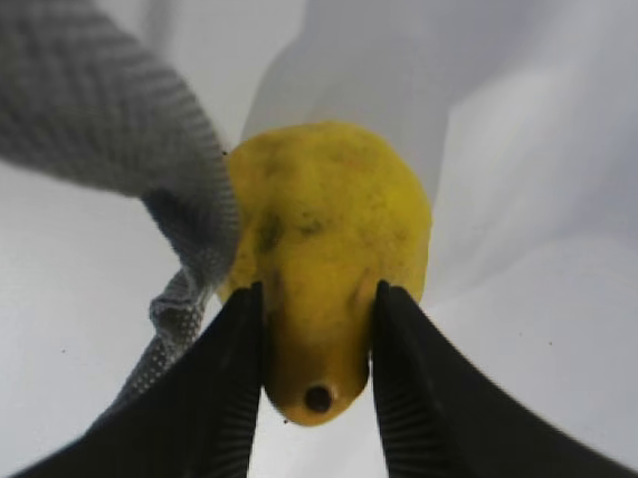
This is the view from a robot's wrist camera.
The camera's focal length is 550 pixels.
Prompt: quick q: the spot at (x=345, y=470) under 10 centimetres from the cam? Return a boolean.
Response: false

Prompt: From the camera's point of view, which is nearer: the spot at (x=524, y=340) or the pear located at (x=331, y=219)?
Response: The pear located at (x=331, y=219), I think.

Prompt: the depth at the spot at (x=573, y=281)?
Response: The depth is 19.4 centimetres.

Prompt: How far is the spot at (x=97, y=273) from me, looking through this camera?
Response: The spot at (x=97, y=273) sits about 20.3 centimetres away.

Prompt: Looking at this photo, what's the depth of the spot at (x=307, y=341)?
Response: Roughly 10.9 centimetres.

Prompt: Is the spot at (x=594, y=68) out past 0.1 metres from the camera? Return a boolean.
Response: true

